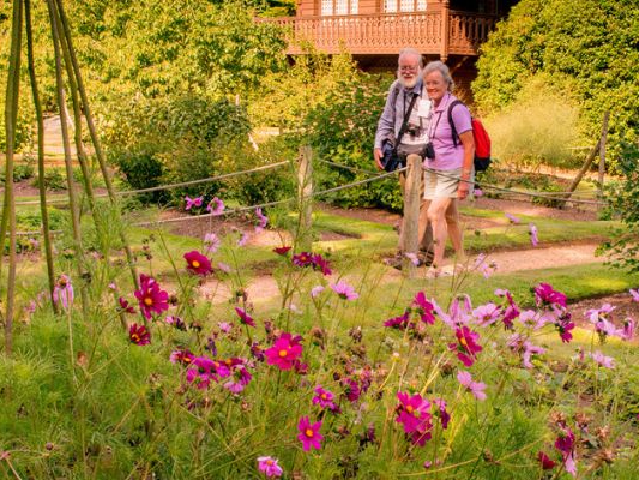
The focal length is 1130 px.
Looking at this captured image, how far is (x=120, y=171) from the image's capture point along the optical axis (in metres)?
10.7

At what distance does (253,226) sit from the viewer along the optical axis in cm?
907

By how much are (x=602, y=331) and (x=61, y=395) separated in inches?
45.3

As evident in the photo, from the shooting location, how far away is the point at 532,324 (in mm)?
2657

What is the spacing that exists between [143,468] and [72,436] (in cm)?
16

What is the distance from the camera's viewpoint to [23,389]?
206 centimetres

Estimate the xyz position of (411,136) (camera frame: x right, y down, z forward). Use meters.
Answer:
(0.56, -0.63, 6.82)

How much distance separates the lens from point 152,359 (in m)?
2.19

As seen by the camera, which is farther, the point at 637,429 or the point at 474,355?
the point at 637,429

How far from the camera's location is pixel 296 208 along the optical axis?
99.6 inches

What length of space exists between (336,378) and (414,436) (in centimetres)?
36

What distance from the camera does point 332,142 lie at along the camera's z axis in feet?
34.8

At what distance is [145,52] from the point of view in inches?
644

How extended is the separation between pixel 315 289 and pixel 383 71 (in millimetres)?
23876

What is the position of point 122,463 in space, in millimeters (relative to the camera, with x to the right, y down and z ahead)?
(-356, 409, 2130)

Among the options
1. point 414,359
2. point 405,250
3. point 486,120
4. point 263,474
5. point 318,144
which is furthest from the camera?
point 486,120

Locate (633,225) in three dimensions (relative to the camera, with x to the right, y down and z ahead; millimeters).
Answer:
(1953, -94, 6886)

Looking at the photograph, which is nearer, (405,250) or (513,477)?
(513,477)

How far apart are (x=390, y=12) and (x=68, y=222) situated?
23.7 meters

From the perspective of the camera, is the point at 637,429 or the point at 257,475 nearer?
the point at 257,475

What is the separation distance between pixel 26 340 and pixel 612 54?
1471cm

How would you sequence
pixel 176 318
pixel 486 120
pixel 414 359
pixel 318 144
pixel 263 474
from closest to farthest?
pixel 263 474, pixel 176 318, pixel 414 359, pixel 318 144, pixel 486 120

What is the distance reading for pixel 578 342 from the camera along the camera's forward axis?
526cm
